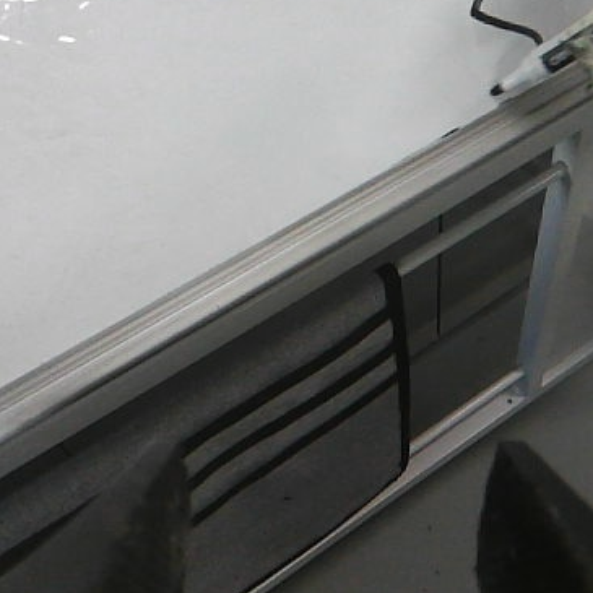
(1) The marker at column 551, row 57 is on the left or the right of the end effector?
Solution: right
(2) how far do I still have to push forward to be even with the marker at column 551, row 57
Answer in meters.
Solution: 0.268 meters
